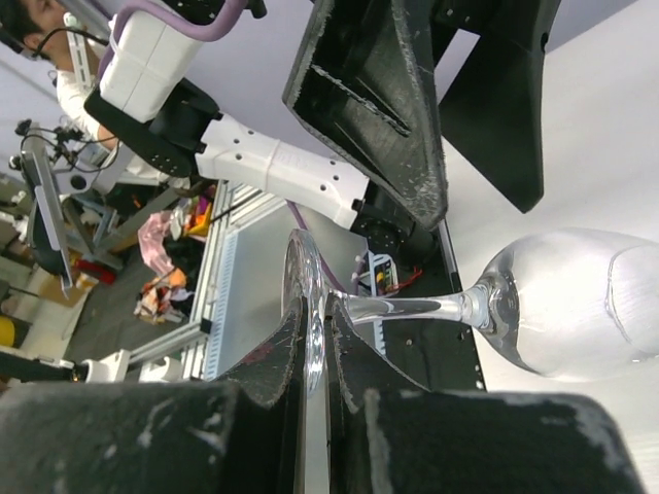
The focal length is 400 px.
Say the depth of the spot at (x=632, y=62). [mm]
497
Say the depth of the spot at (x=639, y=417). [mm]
338
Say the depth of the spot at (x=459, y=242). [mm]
537
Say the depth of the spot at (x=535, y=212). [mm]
487
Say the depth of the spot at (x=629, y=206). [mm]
421
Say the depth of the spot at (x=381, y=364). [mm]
85
